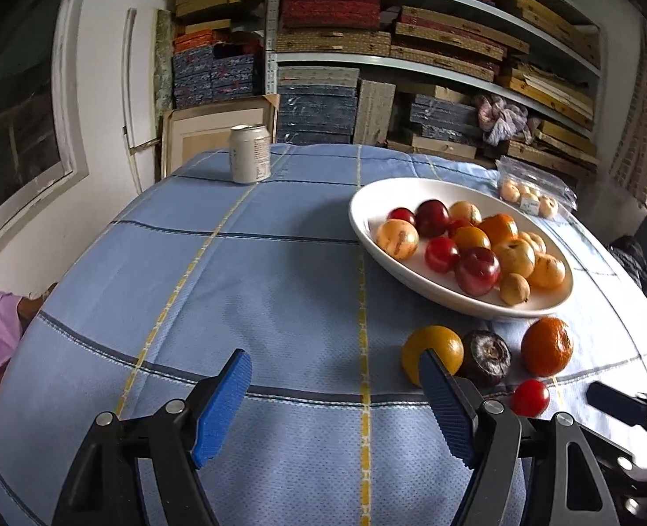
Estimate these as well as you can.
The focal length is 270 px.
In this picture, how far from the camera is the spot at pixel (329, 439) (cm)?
12.4 cm
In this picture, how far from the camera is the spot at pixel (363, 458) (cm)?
11.5 cm
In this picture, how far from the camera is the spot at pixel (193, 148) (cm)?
120.1 cm
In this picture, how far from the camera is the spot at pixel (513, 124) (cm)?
97.4 cm
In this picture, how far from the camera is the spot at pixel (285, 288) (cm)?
21.8 cm
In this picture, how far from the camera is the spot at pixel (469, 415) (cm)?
6.3 cm
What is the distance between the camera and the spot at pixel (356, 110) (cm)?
118.2 cm
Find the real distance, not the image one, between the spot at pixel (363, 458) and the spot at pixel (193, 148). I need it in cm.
146.7 cm
